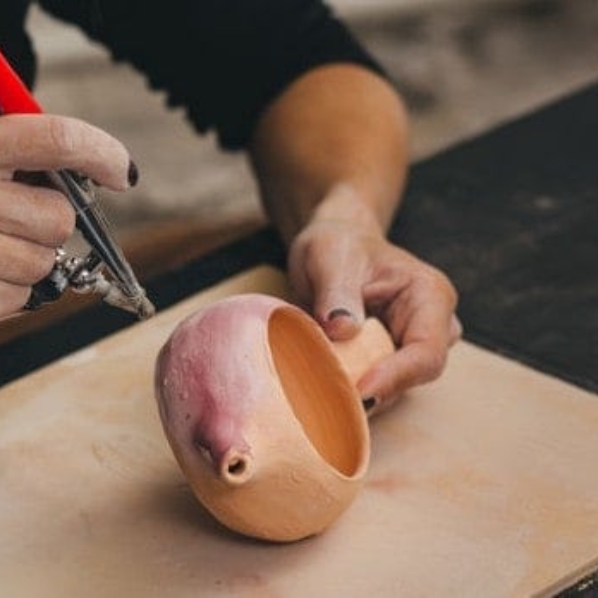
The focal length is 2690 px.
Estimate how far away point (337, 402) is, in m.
1.11
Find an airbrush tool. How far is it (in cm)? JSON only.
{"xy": [67, 186], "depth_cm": 107.1}
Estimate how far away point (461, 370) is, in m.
1.20
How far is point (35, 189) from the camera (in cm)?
106.3
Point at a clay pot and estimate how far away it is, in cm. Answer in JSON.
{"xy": [267, 414], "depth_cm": 104.2}
